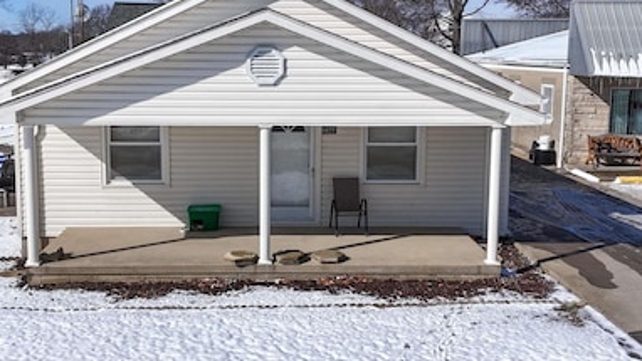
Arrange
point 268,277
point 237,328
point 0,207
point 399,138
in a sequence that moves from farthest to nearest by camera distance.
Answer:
point 0,207
point 399,138
point 268,277
point 237,328

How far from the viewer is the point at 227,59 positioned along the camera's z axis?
31.7ft

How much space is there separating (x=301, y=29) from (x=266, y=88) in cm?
95

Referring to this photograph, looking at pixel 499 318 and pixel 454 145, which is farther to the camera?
pixel 454 145

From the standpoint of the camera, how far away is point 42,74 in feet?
35.7

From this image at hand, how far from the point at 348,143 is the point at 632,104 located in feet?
38.9

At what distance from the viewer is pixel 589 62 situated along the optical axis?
780 inches

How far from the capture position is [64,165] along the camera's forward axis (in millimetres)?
11631

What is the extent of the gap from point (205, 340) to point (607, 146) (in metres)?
15.5

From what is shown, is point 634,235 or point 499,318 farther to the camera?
point 634,235

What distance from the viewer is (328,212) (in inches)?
484

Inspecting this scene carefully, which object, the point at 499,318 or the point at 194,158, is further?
the point at 194,158

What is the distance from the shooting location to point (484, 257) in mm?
10732

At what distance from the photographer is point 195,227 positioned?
11752mm

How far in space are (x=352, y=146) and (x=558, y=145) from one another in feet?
36.1

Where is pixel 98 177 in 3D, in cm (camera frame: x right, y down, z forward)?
(-380, -6, 1173)

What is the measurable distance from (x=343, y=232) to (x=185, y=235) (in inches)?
105

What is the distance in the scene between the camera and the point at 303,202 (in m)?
12.3

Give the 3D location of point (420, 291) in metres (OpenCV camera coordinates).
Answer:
(1.38, 1.54, 9.88)

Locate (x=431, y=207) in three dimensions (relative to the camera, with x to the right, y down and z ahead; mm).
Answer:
(1910, 464, 12344)

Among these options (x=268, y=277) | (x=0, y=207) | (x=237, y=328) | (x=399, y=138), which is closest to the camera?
(x=237, y=328)

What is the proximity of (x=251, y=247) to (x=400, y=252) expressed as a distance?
2.31 meters

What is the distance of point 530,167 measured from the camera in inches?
827
